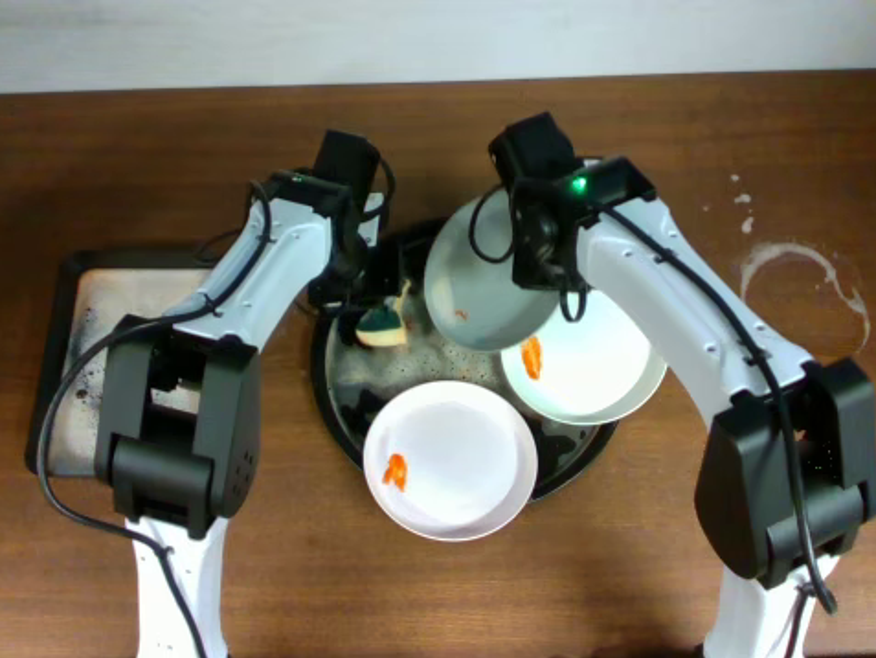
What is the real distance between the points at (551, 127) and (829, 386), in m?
0.313
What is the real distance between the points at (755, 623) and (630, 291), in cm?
24.9
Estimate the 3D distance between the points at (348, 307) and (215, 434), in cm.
36.6
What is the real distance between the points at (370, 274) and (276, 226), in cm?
20.7
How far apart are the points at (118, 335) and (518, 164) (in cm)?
34.8
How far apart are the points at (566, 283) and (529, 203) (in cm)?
12.3
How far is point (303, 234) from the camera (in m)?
0.649
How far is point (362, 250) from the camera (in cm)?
81.6
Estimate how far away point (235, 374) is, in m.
0.521
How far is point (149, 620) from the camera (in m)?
0.624
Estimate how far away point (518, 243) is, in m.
0.801
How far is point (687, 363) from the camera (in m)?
0.531
